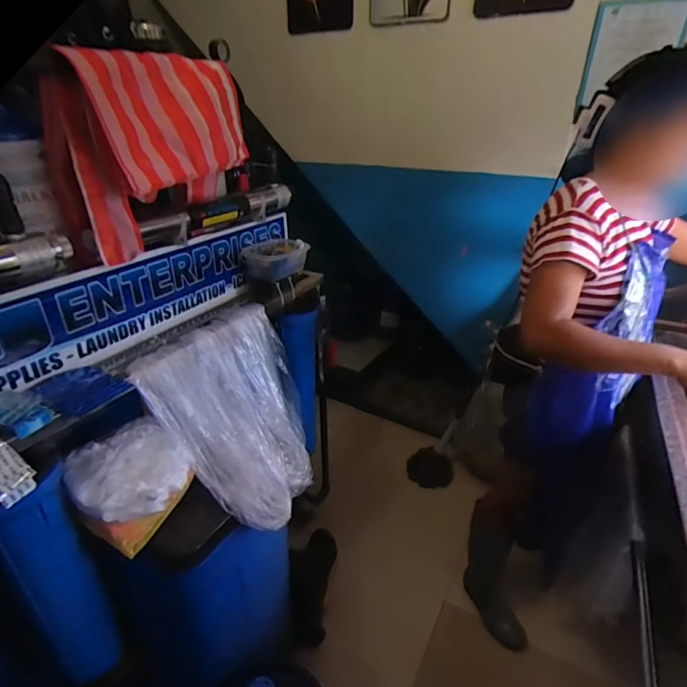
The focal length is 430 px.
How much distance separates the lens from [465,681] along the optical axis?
1.259 m

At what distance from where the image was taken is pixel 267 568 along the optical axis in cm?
88.1

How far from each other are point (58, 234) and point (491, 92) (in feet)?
5.213

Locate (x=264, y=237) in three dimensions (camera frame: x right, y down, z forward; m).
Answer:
(-0.200, -0.268, 1.096)

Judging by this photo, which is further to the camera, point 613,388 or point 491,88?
point 491,88

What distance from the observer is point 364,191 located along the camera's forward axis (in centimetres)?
195.2

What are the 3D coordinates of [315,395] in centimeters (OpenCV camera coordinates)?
(-8.4, 15.7, 130.9)

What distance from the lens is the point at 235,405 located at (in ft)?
2.825

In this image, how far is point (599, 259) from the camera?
849 mm

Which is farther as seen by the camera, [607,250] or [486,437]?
[486,437]

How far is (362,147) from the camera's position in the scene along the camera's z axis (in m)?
1.841

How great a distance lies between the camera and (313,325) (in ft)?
3.929

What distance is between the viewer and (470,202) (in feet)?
5.999

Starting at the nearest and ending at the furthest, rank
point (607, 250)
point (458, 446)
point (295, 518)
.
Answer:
point (607, 250) → point (295, 518) → point (458, 446)

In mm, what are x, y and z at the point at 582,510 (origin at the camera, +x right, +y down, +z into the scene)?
(686, 480, 1242)

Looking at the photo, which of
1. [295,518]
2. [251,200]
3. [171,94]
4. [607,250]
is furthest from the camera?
[295,518]

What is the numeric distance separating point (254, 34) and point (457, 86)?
0.782 metres

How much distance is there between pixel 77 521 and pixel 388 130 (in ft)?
5.563

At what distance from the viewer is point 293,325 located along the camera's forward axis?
1148 millimetres

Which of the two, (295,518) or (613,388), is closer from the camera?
(613,388)

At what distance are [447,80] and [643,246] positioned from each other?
1.103 m

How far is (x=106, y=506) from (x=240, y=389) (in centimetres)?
30.8

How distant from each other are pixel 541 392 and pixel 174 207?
934mm
